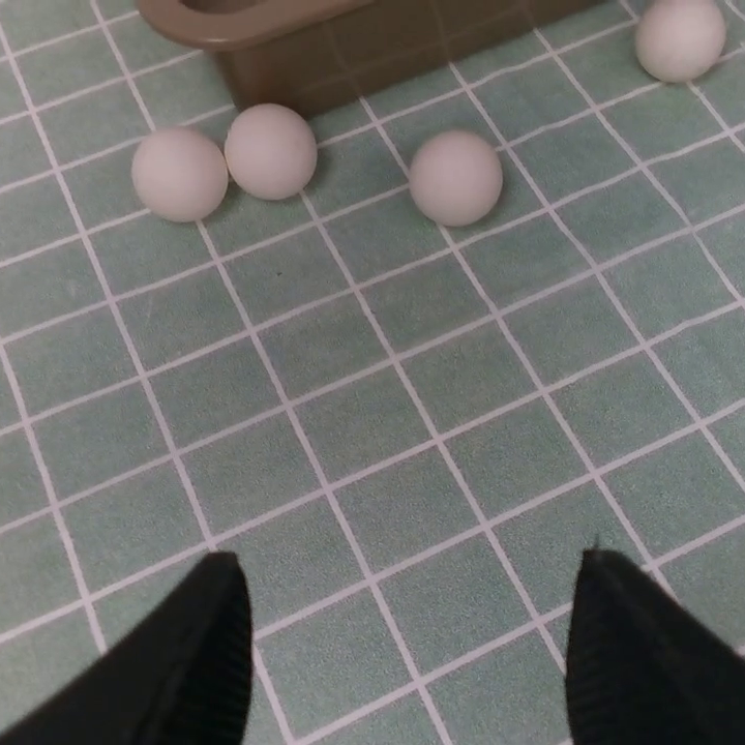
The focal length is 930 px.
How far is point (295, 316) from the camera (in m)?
0.394
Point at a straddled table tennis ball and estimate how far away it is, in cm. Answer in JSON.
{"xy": [454, 174], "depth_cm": 38.5}
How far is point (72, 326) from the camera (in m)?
0.392
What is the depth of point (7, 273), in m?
0.405
